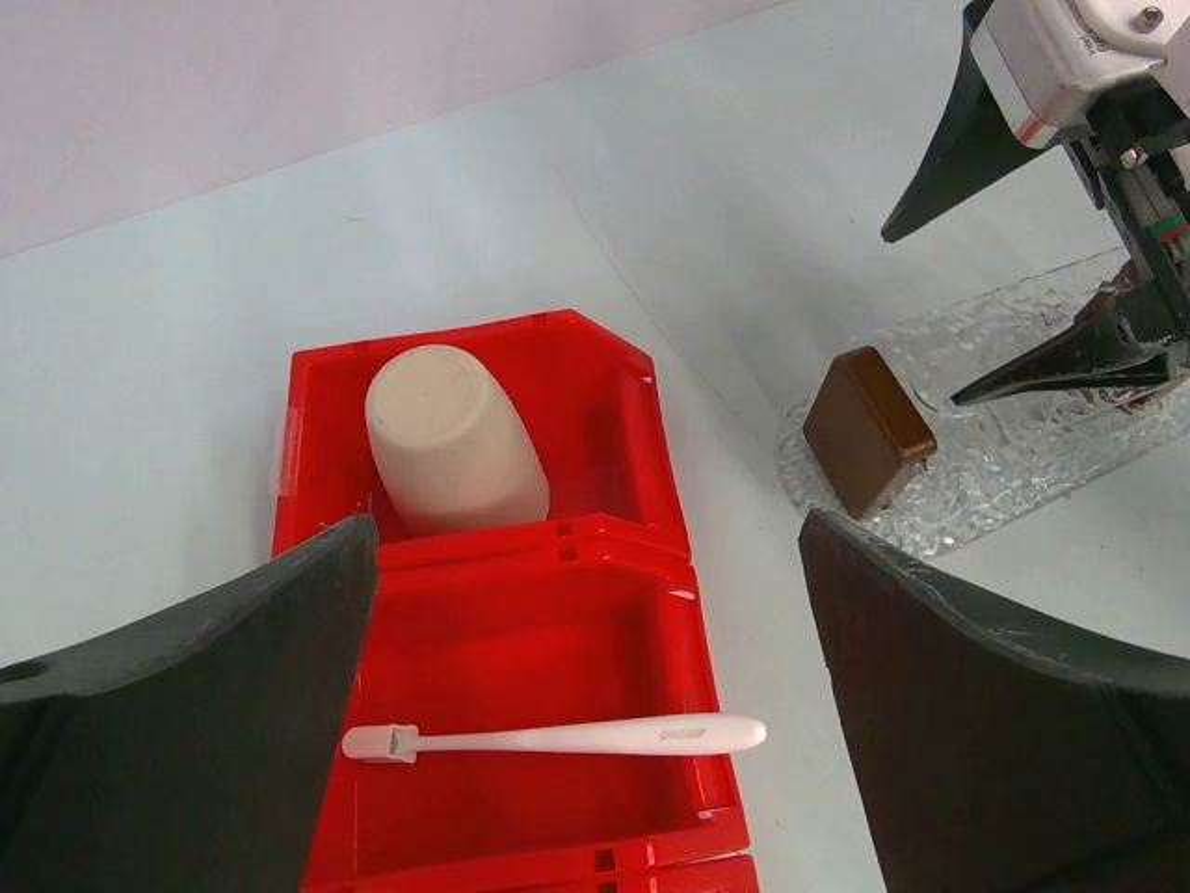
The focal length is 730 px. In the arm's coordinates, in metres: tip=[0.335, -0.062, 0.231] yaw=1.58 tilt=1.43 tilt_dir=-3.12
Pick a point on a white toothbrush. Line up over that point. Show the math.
White toothbrush: pixel (688, 733)
Where the gripper would land: (635, 732)
Error right in the picture ≈ 0.022 m
Error up in the picture ≈ -0.011 m
Picture right, in the arm's axes = (cos(yaw), sin(yaw)) = (cos(1.58), sin(1.58)) = (-0.009, 1.000)
Picture up, in the arm's axes = (-sin(yaw), cos(yaw)) = (-1.000, -0.009)
Move = error right · picture right + error up · picture up = 0.022 · (-0.009, 1.000) + (-0.011) · (-1.000, -0.009) = (0.011, 0.022) m
New position = tip + move = (0.335, -0.062) + (0.011, 0.022) = (0.346, -0.040) m
Length of the move = √(0.011² + 0.022²) = 0.025 m
Already lined up (within 0.02 m)? 0.025 ≥ 0.02, so no
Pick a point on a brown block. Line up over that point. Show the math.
Brown block: pixel (869, 438)
Where the gripper would land: (635, 732)
Error right in the picture ≈ 0.114 m
Error up in the picture ≈ 0.116 m
Picture right, in the arm's axes = (cos(yaw), sin(yaw)) = (cos(1.58), sin(1.58)) = (-0.009, 1.000)
Picture up, in the arm's axes = (-sin(yaw), cos(yaw)) = (-1.000, -0.009)
Move = error right · picture right + error up · picture up = 0.114 · (-0.009, 1.000) + 0.116 · (-1.000, -0.009) = (-0.117, 0.113) m
New position = tip + move = (0.335, -0.062) + (-0.117, 0.113) = (0.218, 0.051) m
Length of the move = √((-0.117)² + 0.113²) = 0.163 m
Already lined up (within 0.02 m)? 0.163 ≥ 0.02, so no
